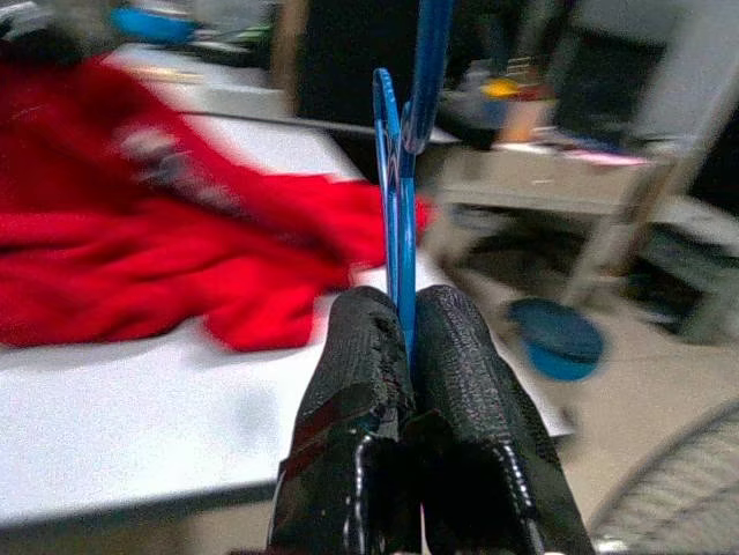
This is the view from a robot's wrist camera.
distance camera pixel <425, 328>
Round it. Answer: Roughly 3 in
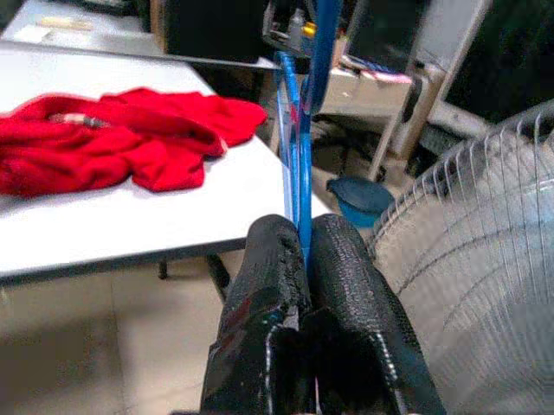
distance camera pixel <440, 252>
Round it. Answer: Roughly 8 in
